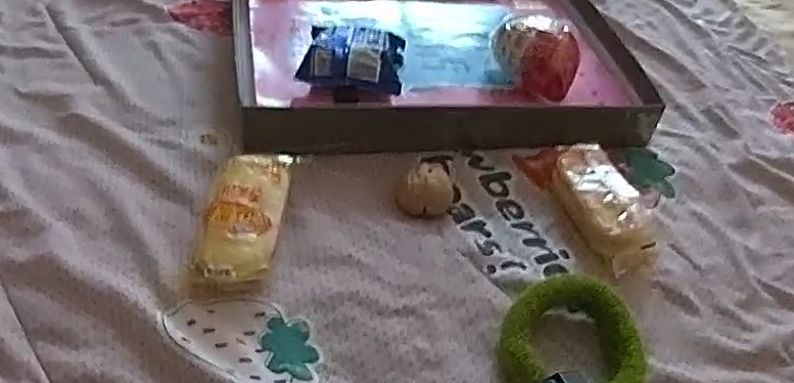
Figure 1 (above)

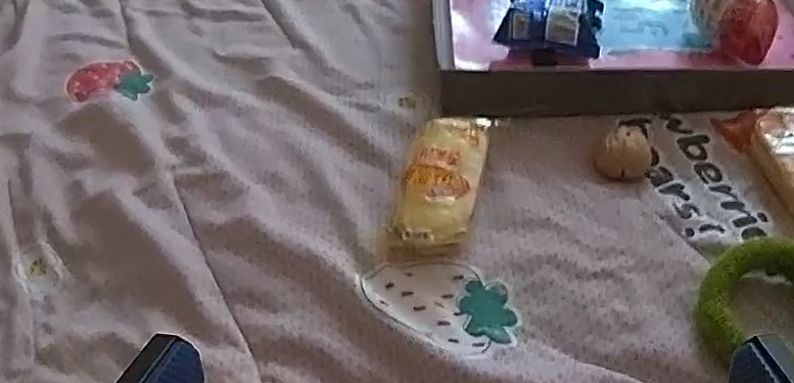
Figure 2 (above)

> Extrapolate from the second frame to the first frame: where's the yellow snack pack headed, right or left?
left
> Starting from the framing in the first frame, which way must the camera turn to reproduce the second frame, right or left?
left
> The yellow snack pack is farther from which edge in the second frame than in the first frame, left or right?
left
